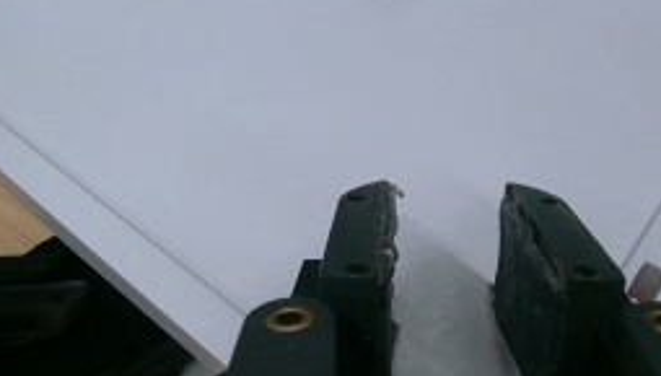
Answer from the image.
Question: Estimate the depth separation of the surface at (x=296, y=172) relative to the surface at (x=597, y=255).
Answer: approx. 7.7 centimeters

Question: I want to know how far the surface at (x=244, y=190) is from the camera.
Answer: approx. 14.5 centimeters

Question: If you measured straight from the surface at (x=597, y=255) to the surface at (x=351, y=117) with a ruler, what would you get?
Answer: approx. 10.1 centimeters

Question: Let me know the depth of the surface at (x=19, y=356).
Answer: approx. 22.7 centimeters

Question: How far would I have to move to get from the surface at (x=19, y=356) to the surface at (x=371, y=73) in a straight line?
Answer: approx. 17.2 centimeters

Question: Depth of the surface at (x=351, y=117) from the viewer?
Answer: approx. 16.3 centimeters

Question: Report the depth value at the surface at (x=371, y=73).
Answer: approx. 17.5 centimeters

